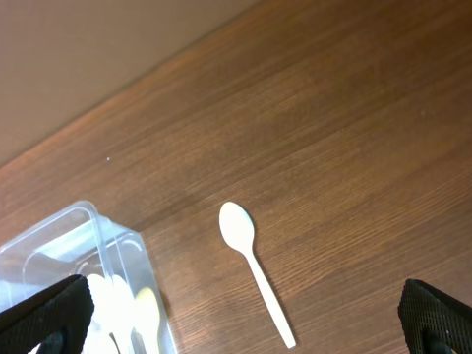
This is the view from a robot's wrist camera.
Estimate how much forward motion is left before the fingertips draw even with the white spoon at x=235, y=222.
~24.4cm
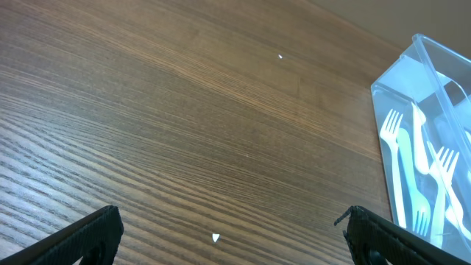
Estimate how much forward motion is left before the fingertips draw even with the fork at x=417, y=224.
~11.4cm
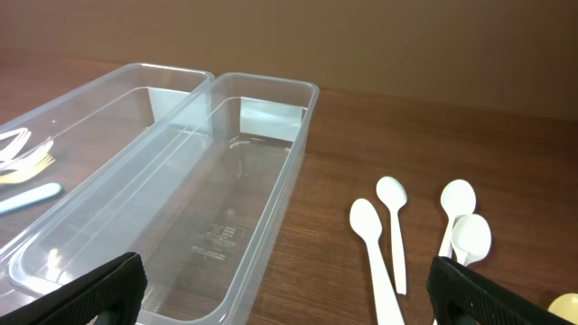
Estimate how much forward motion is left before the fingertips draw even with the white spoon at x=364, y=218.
~19.6cm
